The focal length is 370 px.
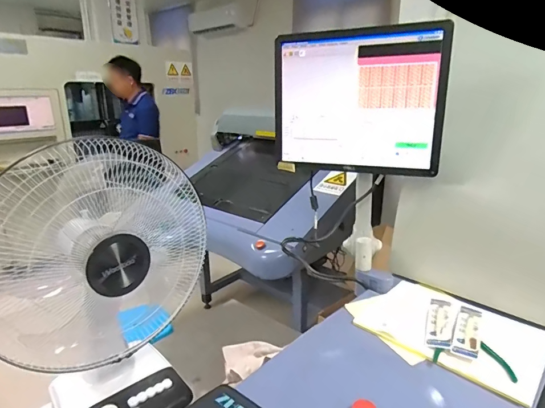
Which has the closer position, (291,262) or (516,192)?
(516,192)

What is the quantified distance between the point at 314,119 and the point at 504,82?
46.5cm

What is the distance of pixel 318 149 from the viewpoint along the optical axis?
866mm

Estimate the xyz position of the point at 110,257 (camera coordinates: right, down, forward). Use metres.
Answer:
(-0.313, 0.103, 0.705)

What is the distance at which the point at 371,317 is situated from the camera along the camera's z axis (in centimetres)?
76.7

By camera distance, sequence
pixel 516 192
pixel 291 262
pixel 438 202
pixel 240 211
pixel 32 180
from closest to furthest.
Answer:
1. pixel 32 180
2. pixel 516 192
3. pixel 438 202
4. pixel 291 262
5. pixel 240 211

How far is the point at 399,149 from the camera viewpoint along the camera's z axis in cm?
78.5

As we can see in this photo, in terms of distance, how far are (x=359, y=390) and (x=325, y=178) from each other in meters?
1.229

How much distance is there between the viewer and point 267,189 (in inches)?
75.26

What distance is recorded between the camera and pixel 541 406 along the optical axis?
0.556m

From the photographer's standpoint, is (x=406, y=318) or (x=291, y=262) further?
(x=291, y=262)

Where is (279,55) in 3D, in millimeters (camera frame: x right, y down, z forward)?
(17, -344, 848)

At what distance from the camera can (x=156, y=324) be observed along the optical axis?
85.6 centimetres

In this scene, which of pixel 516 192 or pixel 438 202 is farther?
pixel 438 202

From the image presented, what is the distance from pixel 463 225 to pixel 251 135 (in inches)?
68.37

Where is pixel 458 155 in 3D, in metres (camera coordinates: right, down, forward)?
(0.412, -0.107, 0.809)

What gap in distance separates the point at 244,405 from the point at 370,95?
2.098 feet

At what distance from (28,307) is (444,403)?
73.9cm

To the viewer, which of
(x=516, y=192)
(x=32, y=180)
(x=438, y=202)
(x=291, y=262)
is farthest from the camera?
(x=291, y=262)

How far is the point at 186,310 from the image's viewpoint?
2460 mm

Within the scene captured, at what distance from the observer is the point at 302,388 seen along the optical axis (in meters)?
0.607

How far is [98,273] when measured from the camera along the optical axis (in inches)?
27.90

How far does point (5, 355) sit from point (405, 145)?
87.9cm
